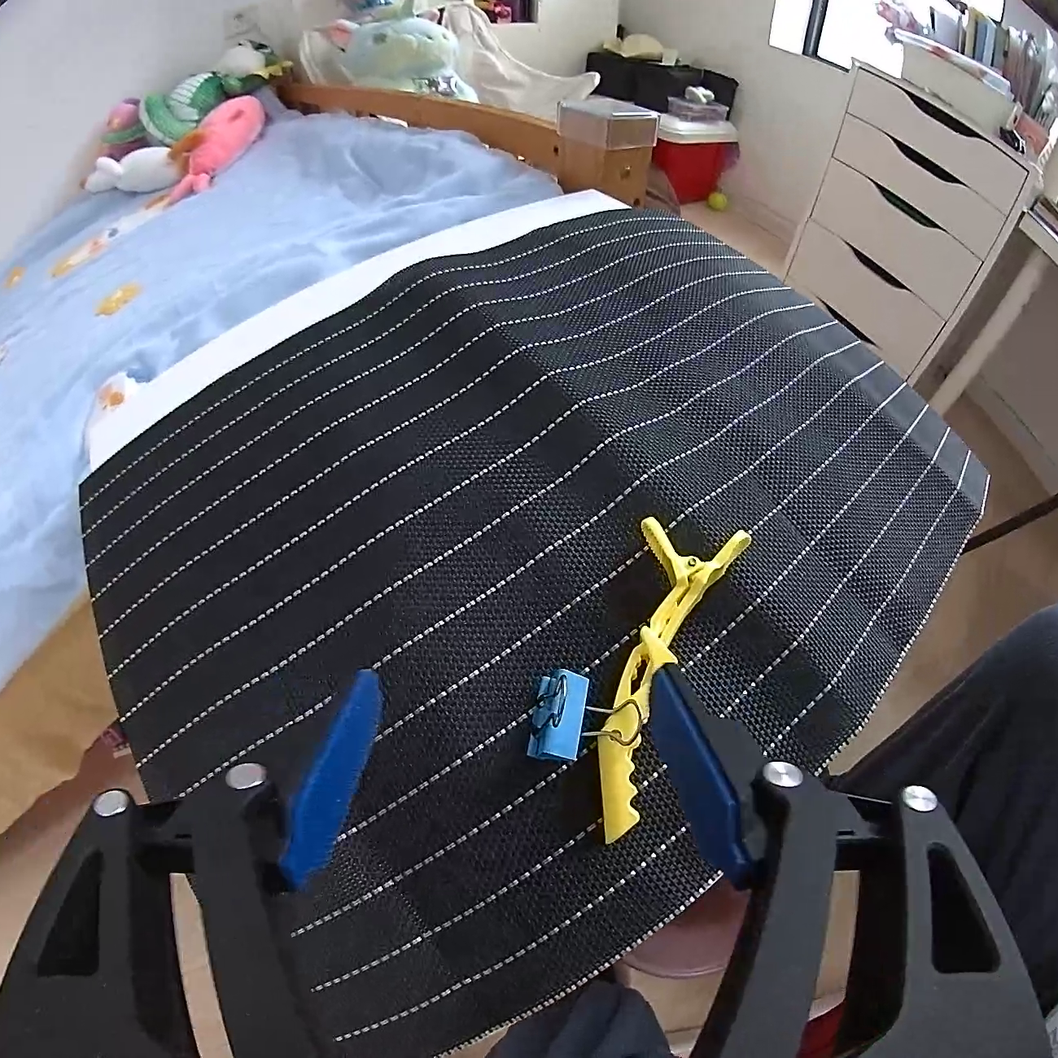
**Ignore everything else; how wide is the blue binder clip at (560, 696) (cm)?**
1.4 centimetres

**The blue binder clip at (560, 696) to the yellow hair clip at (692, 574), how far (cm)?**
5.6 centimetres

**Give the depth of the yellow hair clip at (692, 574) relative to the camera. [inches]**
5.9 inches

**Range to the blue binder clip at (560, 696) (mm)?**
137 millimetres

